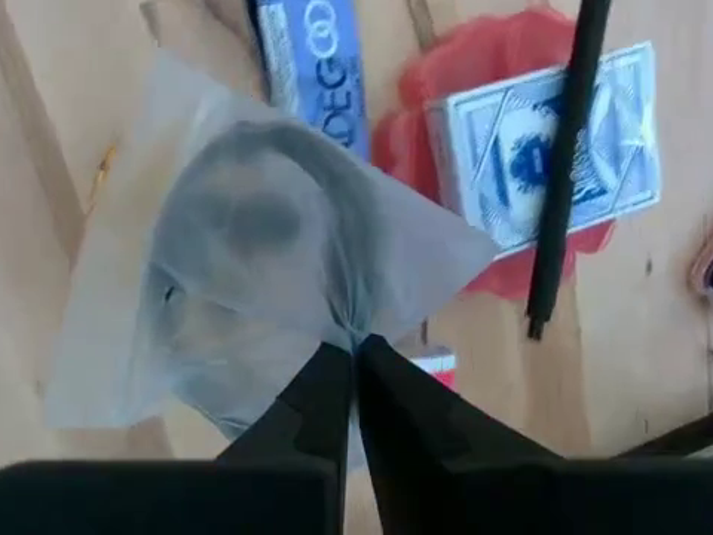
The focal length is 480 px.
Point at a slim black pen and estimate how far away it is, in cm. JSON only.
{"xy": [572, 103], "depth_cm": 18.0}
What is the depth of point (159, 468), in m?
0.034
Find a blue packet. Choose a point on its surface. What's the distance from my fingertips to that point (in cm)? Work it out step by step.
Where the fingertips would meet: at (349, 353), depth: about 10.9 cm
Blue packet: at (305, 28), depth: about 18.3 cm
Ahead = object depth - fingertip depth = 18.3 - 10.9 = 7.4 cm
Right of the fingertips: about -1.0 cm
Down from the fingertips: about -11.2 cm
Straight-line distance = sqrt(ahead^2 + right^2 + down^2) = sqrt(7.4^2 + (-1.0)^2 + (-11.2)^2) = 13.5 cm
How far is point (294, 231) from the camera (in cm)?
11.4
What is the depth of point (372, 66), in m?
0.205
